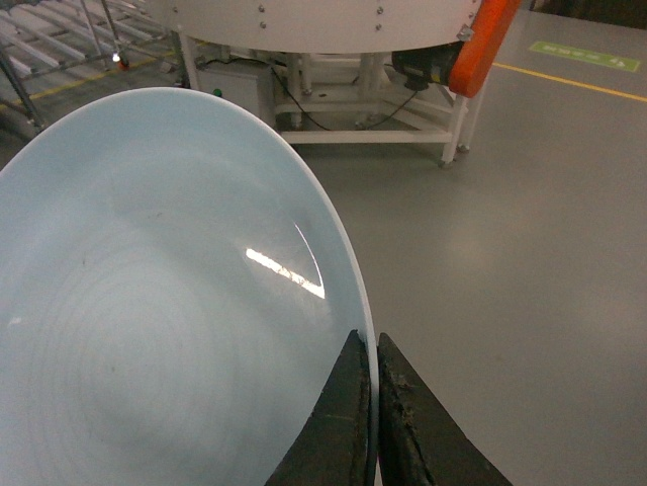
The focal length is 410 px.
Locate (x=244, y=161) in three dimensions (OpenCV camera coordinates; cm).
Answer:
(-2.7, -2.9, 12.8)

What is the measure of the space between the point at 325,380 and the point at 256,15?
146.0 centimetres

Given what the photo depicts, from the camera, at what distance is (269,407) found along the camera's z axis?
0.112m

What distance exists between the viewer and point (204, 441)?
0.380 feet

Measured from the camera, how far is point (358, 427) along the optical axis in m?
0.068

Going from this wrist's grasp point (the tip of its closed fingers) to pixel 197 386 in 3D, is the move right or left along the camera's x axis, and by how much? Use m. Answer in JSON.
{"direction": "left", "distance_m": 0.049}

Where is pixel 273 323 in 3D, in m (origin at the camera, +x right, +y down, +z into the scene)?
(-0.017, 0.021, 0.119)

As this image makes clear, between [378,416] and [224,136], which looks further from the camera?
[224,136]

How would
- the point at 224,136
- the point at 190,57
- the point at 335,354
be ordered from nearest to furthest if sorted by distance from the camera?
the point at 335,354
the point at 224,136
the point at 190,57

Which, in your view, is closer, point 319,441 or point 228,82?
point 319,441

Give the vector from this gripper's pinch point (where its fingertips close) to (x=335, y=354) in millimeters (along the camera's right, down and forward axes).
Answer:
(-8, 4, 5)

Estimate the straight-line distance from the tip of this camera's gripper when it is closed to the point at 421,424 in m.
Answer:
0.033

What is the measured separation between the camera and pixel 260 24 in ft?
4.322

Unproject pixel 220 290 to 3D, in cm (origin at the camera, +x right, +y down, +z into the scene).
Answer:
(-3.5, 1.2, 12.9)

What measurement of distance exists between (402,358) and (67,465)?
0.375 feet

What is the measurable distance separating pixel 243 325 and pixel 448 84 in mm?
1645

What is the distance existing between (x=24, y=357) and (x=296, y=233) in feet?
0.353

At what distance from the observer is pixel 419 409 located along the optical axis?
0.072 meters

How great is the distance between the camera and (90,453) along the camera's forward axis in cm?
12.5

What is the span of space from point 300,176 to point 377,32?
1.416 meters

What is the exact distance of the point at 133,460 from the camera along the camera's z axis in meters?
0.121

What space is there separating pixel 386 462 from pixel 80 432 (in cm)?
10.4

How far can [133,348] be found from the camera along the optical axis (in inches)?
5.21

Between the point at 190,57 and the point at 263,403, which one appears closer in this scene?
the point at 263,403

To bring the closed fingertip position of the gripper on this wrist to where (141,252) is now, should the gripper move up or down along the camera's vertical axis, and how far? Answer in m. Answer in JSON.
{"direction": "up", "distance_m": 0.023}

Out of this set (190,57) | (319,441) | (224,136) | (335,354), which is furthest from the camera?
(190,57)

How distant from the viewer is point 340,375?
0.080m
